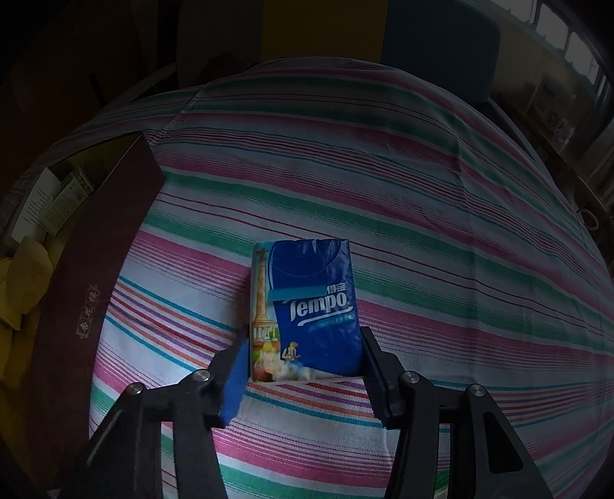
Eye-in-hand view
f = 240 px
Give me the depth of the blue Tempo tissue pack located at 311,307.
106 millimetres.
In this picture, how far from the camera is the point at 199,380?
72 millimetres.
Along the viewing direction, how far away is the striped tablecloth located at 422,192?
180 millimetres.
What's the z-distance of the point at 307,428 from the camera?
104 millimetres.
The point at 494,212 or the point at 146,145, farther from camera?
The point at 494,212.
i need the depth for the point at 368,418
107 millimetres.
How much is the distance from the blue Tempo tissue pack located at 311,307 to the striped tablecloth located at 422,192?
150 millimetres.
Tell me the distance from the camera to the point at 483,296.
140 millimetres.
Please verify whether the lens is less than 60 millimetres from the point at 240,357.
No.
